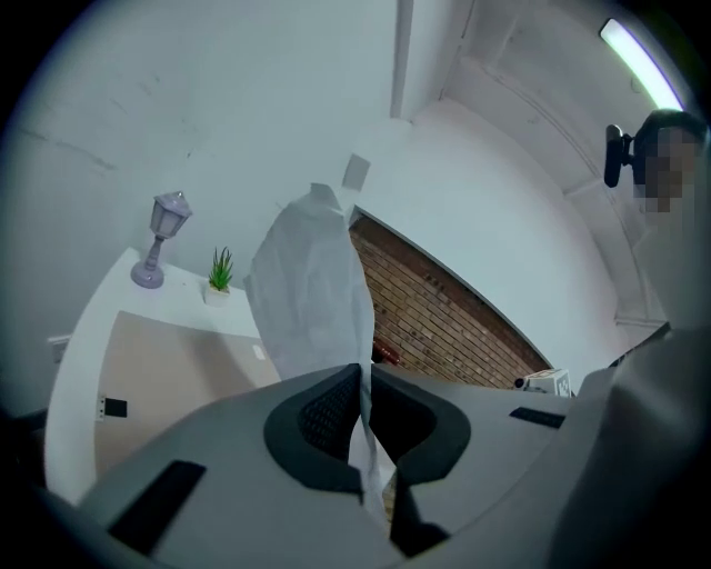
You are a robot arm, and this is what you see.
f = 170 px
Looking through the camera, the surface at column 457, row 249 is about one hundred two centimetres away.
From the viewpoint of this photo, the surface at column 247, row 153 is forty centimetres away.
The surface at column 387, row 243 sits one hundred twenty-one centimetres from the camera.
